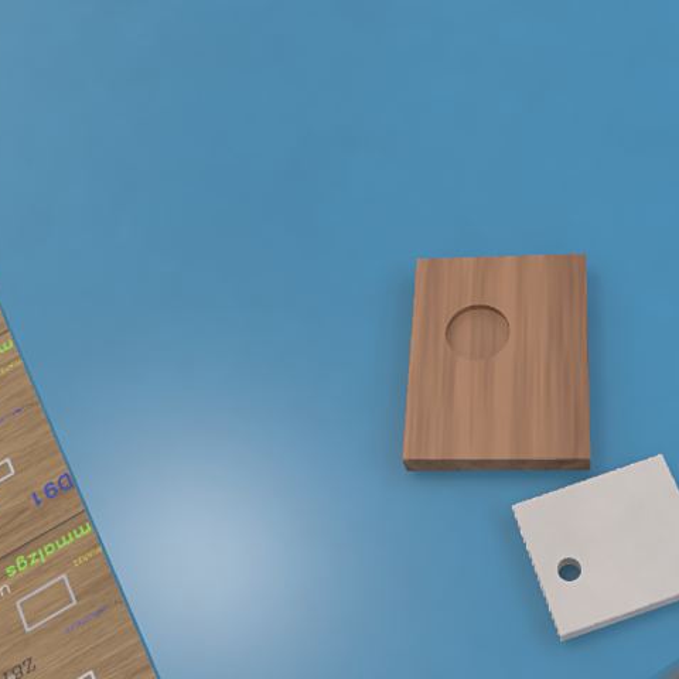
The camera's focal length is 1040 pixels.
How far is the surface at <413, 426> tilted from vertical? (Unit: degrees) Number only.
90
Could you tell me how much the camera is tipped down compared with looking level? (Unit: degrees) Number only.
58
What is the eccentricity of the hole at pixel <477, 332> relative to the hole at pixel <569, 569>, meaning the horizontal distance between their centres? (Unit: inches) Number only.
5
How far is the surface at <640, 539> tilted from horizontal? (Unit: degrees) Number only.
0
